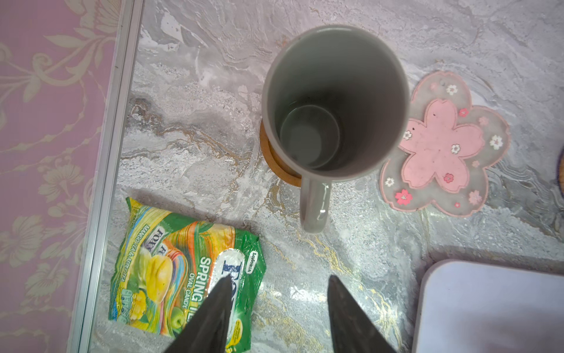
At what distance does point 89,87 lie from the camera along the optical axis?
256 millimetres

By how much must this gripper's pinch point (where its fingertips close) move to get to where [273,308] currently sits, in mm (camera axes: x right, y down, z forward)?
(-8, 98, 138)

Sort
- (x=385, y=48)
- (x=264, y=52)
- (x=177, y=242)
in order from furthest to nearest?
(x=264, y=52)
(x=177, y=242)
(x=385, y=48)

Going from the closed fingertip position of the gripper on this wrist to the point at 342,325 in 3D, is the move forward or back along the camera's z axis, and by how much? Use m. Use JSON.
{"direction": "back", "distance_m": 0.022}

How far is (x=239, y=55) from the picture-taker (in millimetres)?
231

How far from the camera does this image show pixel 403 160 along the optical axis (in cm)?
22.6

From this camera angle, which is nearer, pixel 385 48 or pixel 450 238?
pixel 385 48

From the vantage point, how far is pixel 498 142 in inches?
8.73

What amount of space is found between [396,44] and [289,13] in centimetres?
12.7

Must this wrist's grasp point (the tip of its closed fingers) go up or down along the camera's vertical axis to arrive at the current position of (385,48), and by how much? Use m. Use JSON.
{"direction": "up", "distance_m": 0.114}

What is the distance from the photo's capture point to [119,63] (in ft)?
0.919

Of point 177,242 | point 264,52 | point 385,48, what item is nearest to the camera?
point 385,48

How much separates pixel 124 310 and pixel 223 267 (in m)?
0.129

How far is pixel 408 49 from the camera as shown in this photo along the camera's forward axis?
22.6cm

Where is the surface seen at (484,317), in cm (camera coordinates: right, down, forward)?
(23.2, 15.3, 22.4)

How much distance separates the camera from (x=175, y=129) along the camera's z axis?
0.233 meters

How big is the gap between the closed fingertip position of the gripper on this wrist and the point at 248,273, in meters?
0.139

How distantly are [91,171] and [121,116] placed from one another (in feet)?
0.345

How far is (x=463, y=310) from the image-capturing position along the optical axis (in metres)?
0.223

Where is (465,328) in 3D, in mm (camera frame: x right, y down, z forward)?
(212, 166, 225)

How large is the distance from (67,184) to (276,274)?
28.3 cm

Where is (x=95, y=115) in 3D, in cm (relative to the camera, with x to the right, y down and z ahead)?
(-25.2, -7.4, 27.1)

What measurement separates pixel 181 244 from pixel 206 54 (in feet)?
0.664

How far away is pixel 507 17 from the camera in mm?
223

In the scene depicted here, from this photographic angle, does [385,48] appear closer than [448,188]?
Yes

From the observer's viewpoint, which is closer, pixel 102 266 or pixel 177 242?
pixel 177 242

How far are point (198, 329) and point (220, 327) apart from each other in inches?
0.70
